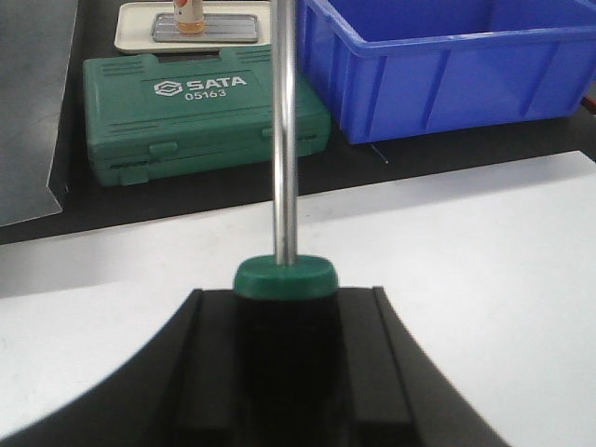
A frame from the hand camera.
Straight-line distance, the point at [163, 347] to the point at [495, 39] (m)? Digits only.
0.71
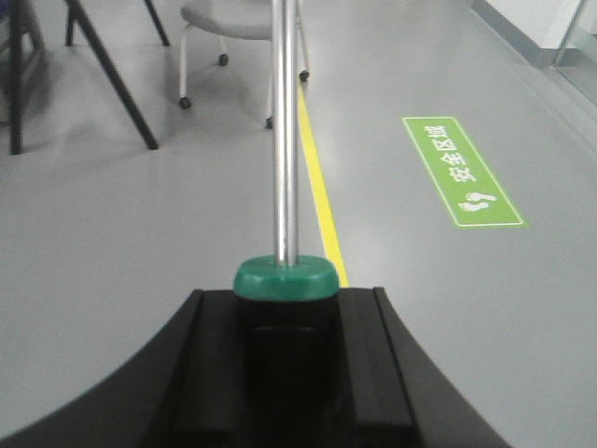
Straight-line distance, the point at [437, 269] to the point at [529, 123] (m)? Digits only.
1.16
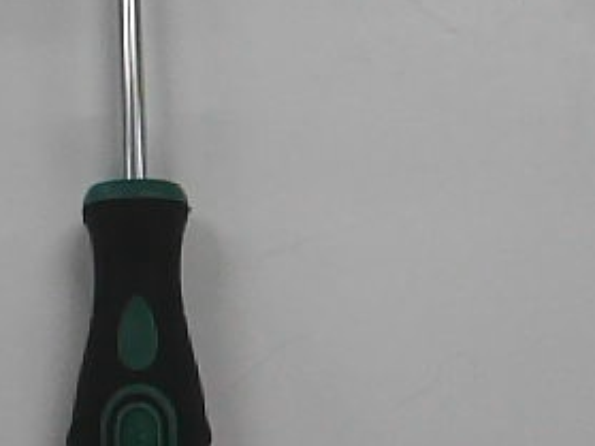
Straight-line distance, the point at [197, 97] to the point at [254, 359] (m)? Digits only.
0.07
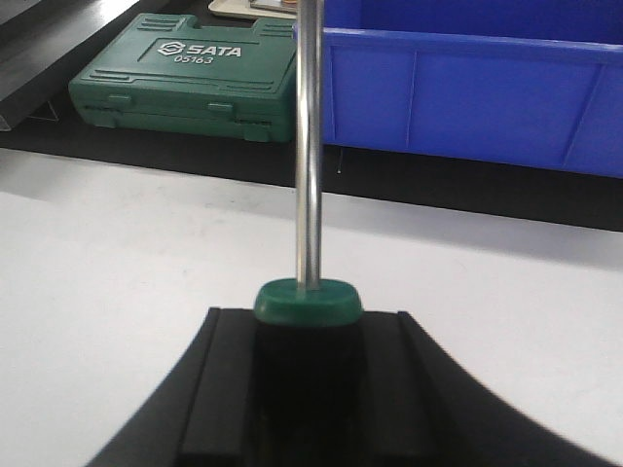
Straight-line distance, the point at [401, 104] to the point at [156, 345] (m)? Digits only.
0.41
